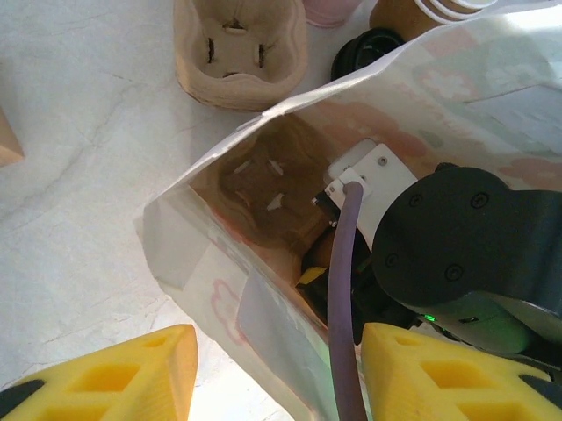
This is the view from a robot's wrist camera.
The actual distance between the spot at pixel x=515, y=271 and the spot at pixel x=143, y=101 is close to 32 centimetres.
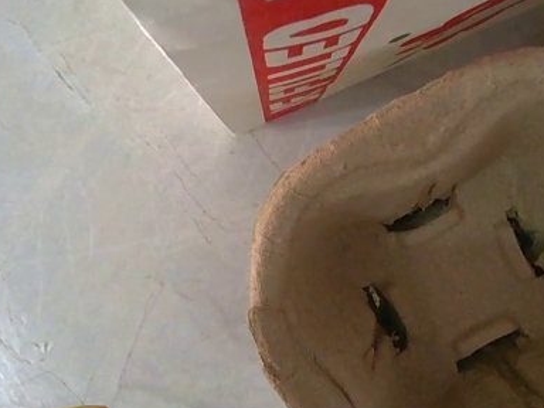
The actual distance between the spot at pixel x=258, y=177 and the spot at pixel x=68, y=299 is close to 8 centimetres.
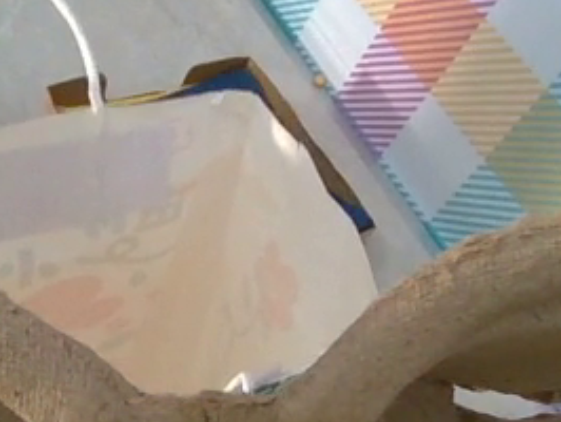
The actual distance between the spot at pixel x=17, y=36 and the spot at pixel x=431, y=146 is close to 40 centimetres.
